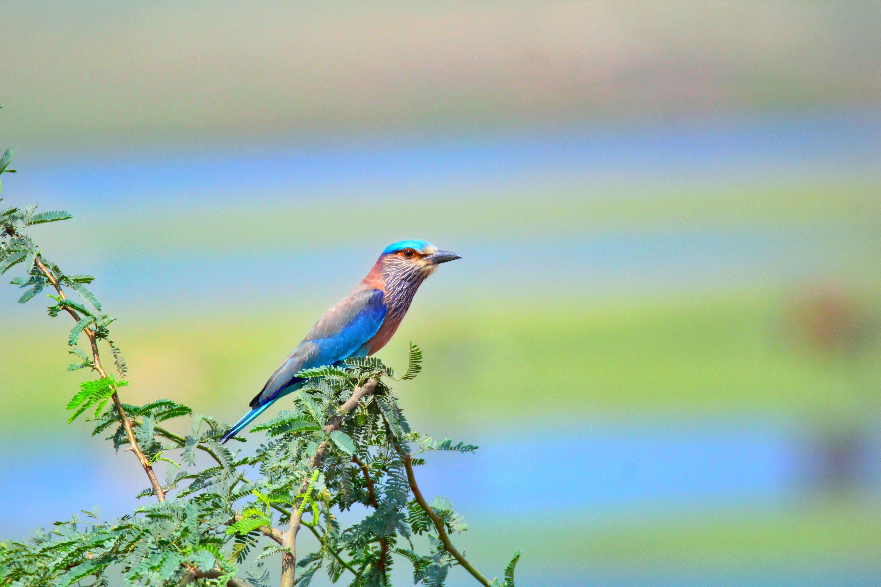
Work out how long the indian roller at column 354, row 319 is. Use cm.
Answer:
Approx. 29.0 centimeters
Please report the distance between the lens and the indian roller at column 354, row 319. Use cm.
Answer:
Approx. 84.7 centimeters
